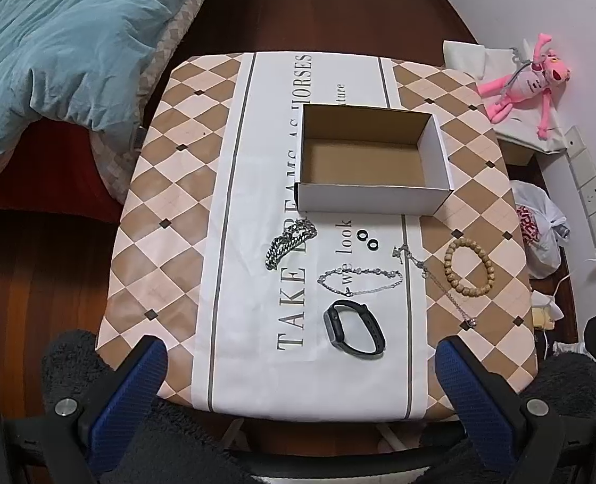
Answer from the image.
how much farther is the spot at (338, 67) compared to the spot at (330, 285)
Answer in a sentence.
Depth difference is 13.3 centimetres.
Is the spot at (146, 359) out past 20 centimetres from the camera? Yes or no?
No.
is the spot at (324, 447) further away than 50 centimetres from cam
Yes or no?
Yes.
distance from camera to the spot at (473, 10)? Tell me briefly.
Around 105.2 centimetres.
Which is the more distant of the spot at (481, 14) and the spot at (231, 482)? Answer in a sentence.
That's the spot at (481, 14).
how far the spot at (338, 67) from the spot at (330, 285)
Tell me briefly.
Somewhere around 38.1 centimetres.
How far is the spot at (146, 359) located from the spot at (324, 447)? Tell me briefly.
Around 74.8 centimetres, point to point.
